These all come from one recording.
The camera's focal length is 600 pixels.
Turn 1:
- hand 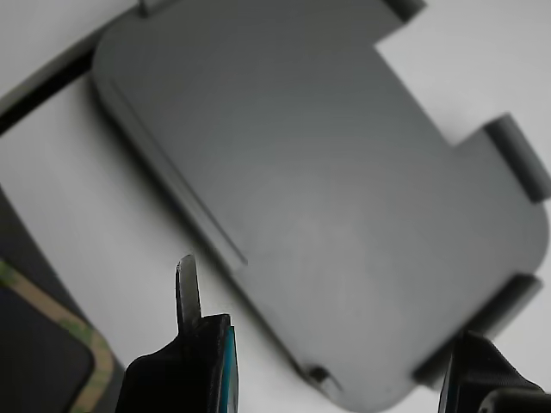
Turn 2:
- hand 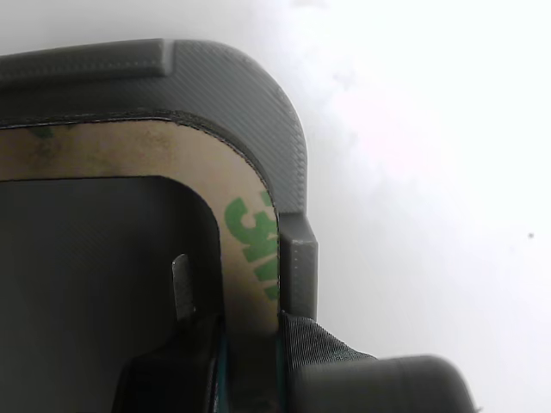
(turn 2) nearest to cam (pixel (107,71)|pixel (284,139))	pixel (107,71)
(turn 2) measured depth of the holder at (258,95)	14.2 cm
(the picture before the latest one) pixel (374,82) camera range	31.6 cm
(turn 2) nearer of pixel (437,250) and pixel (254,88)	pixel (254,88)
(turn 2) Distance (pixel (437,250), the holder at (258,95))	10.5 cm
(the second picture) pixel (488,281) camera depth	22.0 cm
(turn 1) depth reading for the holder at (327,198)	30.2 cm
